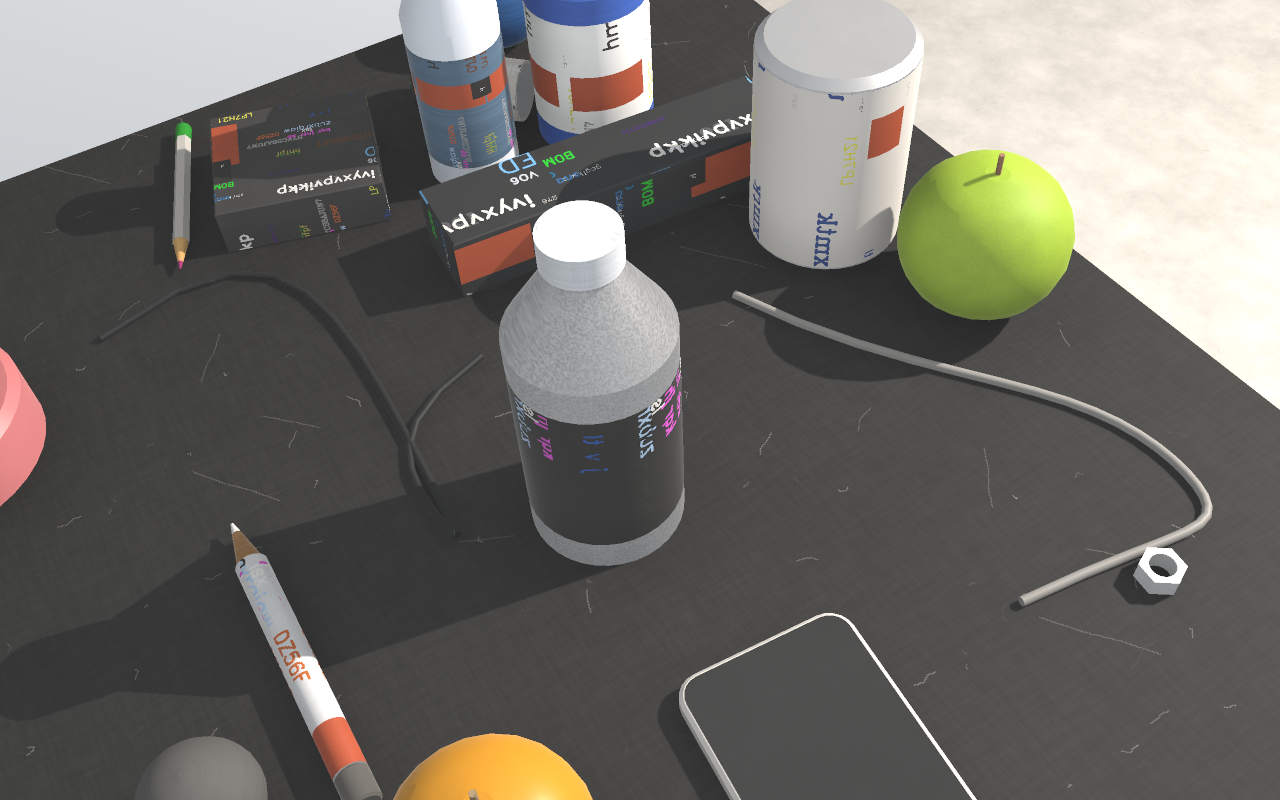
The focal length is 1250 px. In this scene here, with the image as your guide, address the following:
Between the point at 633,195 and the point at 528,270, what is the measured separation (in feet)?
0.208

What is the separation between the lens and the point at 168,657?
1.589ft

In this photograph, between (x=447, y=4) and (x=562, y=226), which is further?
(x=447, y=4)

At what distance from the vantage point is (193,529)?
52.3 cm

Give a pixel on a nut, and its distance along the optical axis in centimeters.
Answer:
(1165, 562), 48.8 centimeters

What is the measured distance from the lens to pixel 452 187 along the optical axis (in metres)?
0.606

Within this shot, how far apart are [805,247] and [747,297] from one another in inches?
1.44

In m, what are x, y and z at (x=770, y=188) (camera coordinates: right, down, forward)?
(0.061, -0.098, 0.581)

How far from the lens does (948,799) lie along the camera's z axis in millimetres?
426

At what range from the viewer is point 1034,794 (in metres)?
0.434

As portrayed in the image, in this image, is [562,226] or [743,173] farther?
[743,173]

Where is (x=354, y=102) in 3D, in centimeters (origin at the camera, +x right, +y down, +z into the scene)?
(-15.3, -15.9, 66.9)

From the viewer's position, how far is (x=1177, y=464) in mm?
518

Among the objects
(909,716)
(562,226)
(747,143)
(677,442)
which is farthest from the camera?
(747,143)

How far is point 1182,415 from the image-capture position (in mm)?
539

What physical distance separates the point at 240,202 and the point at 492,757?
1.140 feet

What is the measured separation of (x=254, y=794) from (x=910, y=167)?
440 mm

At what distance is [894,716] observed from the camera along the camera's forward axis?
446 millimetres
